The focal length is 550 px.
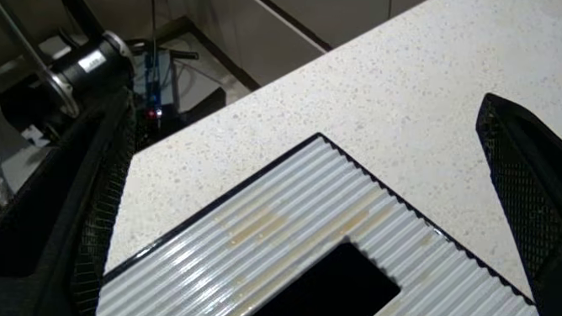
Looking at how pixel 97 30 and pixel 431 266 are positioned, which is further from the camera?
pixel 97 30

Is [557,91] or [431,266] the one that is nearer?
[431,266]

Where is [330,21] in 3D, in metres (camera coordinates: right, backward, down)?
(0.102, -1.115, -0.279)

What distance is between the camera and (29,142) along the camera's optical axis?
53.54 inches

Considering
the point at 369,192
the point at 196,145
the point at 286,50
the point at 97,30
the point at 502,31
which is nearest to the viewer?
the point at 369,192

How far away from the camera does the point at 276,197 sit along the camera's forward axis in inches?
9.31

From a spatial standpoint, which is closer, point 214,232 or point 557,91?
point 214,232

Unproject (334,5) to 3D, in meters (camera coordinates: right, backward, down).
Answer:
(0.106, -1.073, -0.301)

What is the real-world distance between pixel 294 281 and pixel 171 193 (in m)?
0.24

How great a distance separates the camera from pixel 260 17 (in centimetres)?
139.5

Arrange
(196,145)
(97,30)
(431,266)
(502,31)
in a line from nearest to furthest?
(431,266)
(196,145)
(502,31)
(97,30)

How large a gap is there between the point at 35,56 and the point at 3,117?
0.34 m

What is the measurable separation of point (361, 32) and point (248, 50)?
0.60 m

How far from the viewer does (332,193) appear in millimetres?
236

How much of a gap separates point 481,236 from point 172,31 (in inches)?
66.83

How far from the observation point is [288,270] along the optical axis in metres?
0.22

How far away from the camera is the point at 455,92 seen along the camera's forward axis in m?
0.48

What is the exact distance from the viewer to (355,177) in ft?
0.79

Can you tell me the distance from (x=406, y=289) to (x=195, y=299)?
0.260 feet

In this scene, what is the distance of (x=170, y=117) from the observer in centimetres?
135.1

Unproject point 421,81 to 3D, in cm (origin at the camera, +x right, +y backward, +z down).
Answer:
(12.8, -49.7, -7.0)

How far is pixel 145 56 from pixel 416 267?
1.32 m

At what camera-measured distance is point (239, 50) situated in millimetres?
1639
